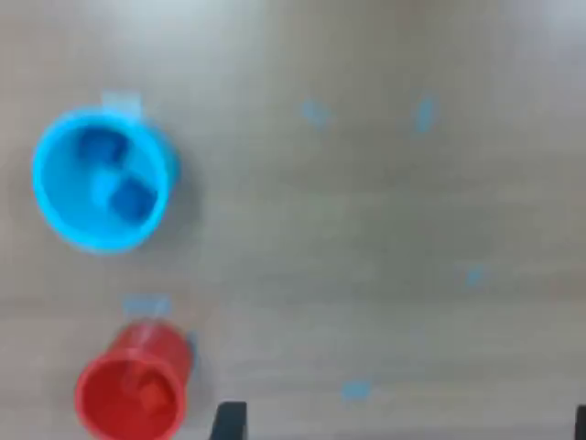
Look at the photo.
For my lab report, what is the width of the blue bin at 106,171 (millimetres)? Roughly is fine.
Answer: 101 millimetres
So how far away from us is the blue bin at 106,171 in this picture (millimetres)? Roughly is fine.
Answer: 489 millimetres
